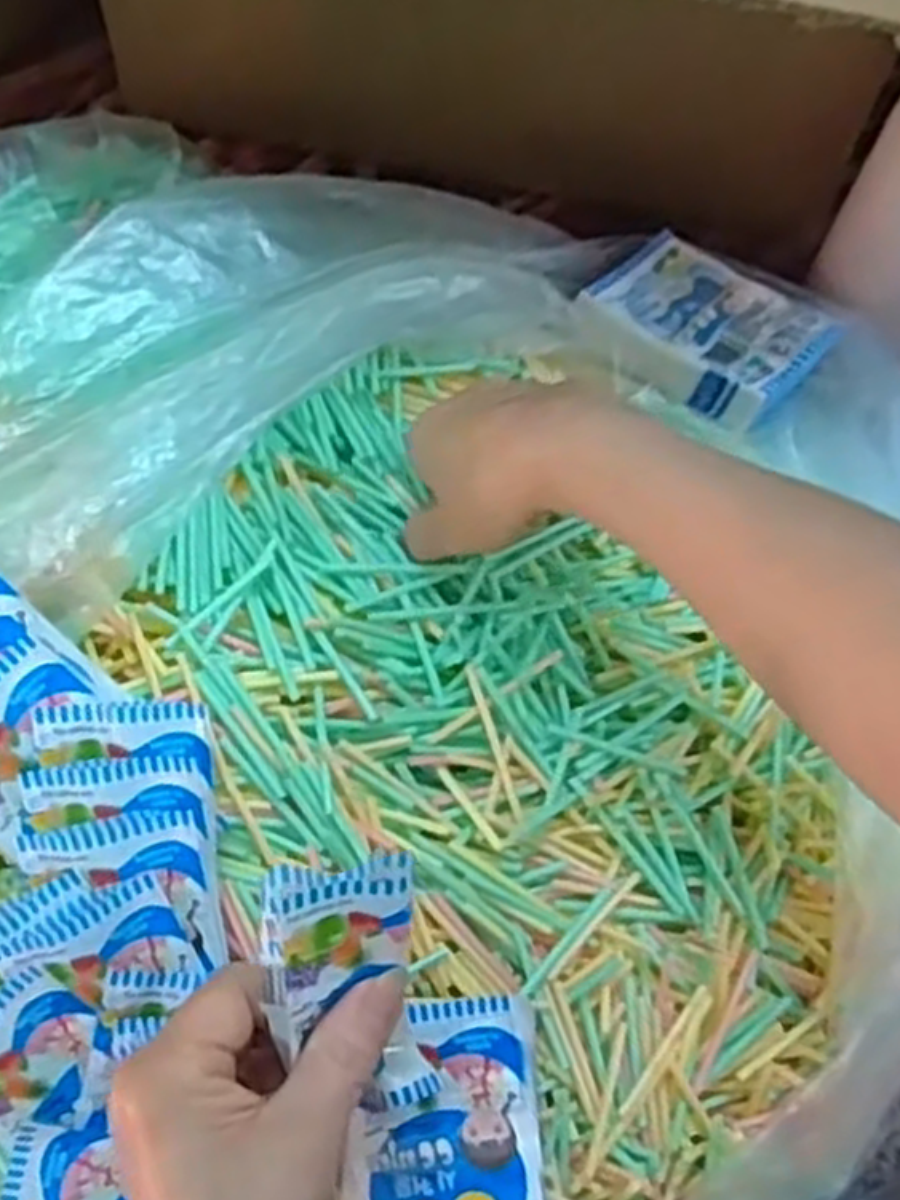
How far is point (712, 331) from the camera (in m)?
0.551
